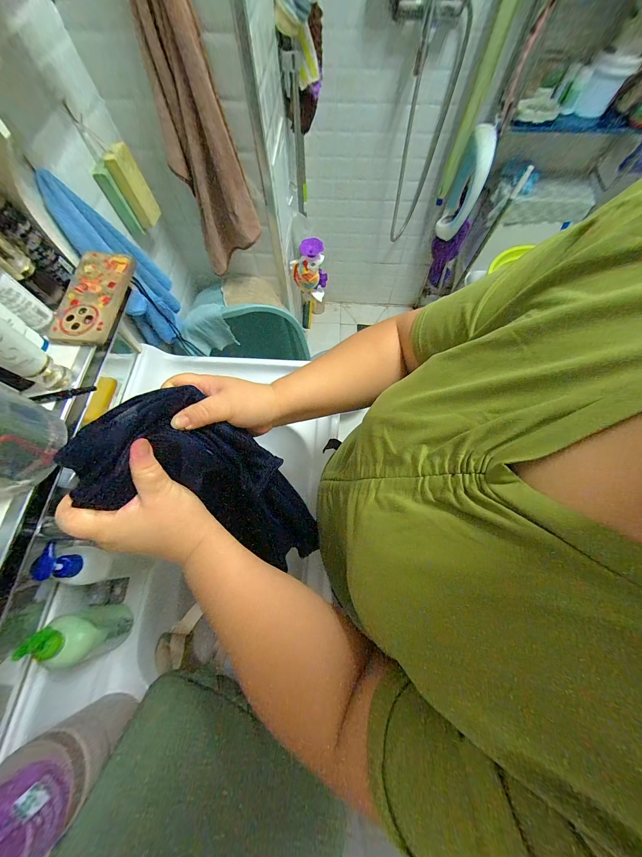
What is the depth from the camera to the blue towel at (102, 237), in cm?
57.5
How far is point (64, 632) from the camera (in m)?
0.399
